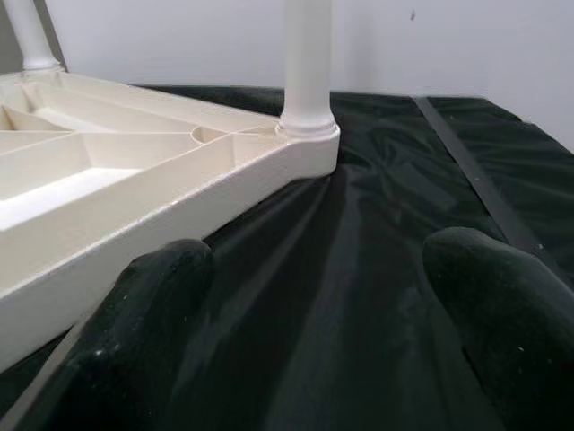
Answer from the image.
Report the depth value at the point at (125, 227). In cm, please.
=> 20.1
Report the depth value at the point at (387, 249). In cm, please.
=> 25.2
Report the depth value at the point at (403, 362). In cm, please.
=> 17.2
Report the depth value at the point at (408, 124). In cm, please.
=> 50.3
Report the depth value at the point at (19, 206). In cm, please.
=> 29.6
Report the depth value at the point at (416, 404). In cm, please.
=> 15.4
